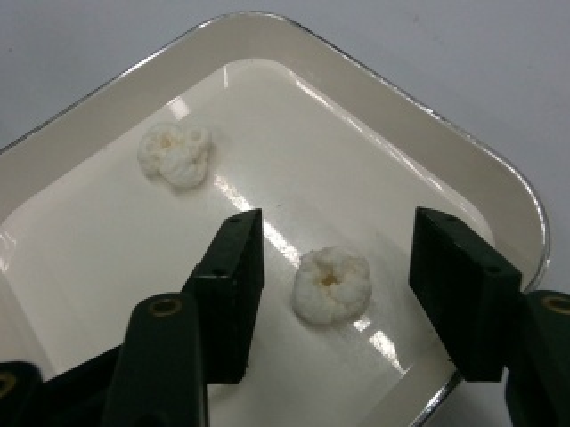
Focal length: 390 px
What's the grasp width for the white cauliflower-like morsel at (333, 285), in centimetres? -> 2.1
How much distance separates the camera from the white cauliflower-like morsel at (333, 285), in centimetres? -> 10.7
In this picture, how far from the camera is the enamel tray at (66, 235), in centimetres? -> 13.5
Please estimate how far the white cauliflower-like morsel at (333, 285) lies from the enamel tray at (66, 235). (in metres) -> 0.097
